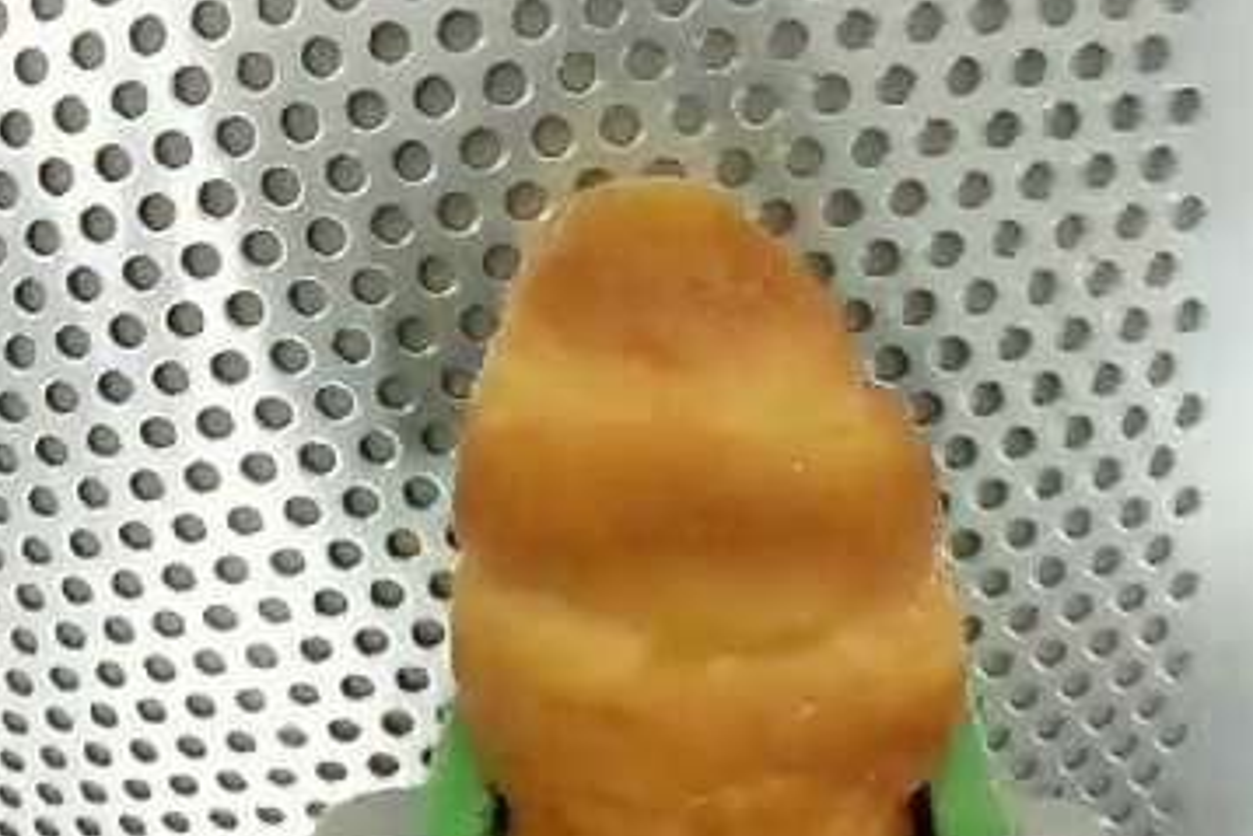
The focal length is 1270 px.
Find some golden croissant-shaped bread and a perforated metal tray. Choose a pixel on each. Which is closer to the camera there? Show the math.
Golden croissant-shaped bread: at (712, 648), depth: about 10.4 cm
Perforated metal tray: at (96, 103), depth: about 13.8 cm
Compare the depths: 10.4 < 13.8
Answer: golden croissant-shaped bread
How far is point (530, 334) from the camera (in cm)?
11.3
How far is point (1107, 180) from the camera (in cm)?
15.2
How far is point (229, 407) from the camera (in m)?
0.153
